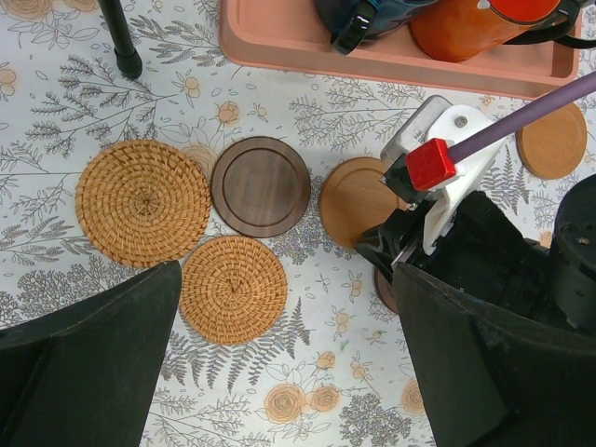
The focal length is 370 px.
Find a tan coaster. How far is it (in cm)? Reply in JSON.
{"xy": [551, 144], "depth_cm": 39.5}
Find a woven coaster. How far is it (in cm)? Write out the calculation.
Location: (143, 204)
Edges: (76, 203), (209, 203)
Size in the image = 209 - 76 = 133 px
Actual size ≈ 10.6 cm
Distance = focal length * actual size / size in the image = 370 * 10.6 / 133 = 29.5 cm
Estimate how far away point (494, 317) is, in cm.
8.9
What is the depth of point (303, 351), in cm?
35.3
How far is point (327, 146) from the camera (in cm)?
34.3
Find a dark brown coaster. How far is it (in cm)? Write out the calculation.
Location: (259, 177)
Edges: (260, 137), (260, 237)
Size in the image = 237 - 137 = 100 px
Actual size ≈ 8.8 cm
Distance = focal length * actual size / size in the image = 370 * 8.8 / 100 = 32.6 cm
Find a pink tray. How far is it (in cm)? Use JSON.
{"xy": [276, 33], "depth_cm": 31.1}
